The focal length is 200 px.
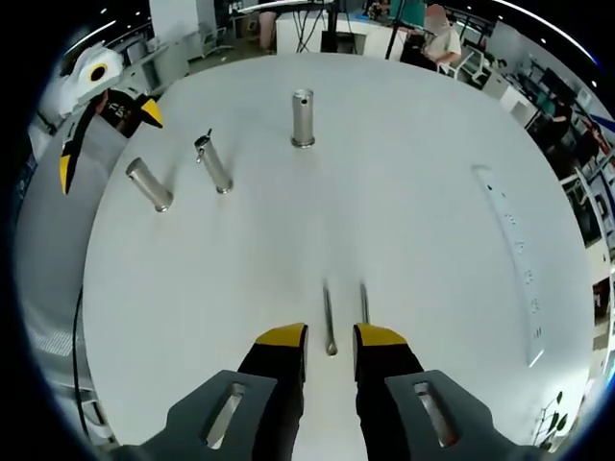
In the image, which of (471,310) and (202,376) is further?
(471,310)

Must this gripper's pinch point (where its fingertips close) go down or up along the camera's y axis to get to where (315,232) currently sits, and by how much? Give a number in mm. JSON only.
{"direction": "up", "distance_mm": 64}

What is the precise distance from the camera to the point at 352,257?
15.6 cm

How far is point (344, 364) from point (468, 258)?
0.15 meters

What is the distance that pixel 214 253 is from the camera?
0.15 meters

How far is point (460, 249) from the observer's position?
0.538 ft

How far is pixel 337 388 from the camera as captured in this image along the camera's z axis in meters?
0.12

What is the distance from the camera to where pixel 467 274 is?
154mm

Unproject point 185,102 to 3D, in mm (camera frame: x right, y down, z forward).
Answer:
(-247, -247, 259)

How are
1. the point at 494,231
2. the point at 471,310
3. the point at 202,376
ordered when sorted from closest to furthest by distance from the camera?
the point at 202,376 → the point at 471,310 → the point at 494,231

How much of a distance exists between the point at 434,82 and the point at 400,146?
383 mm

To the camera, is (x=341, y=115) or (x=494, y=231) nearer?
(x=494, y=231)

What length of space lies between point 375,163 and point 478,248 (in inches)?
5.59

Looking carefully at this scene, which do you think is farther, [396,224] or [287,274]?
[396,224]

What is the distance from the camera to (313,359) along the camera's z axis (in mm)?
124

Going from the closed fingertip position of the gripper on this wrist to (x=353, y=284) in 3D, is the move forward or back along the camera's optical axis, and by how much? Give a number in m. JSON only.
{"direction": "forward", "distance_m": 0.022}

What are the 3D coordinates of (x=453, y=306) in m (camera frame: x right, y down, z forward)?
(0.115, 0.062, 0.141)

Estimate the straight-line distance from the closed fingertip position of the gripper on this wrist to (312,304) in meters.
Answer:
0.02

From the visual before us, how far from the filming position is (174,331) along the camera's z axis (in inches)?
4.78

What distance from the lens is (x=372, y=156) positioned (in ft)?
0.67

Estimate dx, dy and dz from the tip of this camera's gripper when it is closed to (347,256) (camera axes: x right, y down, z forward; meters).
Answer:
(0.018, -0.045, 0.031)

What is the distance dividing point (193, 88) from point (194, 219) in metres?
0.35

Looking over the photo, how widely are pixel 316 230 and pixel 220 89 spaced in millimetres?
333

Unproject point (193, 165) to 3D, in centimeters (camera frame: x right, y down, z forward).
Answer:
(-14.1, -7.8, 19.0)

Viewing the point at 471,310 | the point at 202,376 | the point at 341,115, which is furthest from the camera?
the point at 341,115

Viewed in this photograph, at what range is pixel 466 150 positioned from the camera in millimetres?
233

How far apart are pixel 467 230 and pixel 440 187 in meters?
0.06
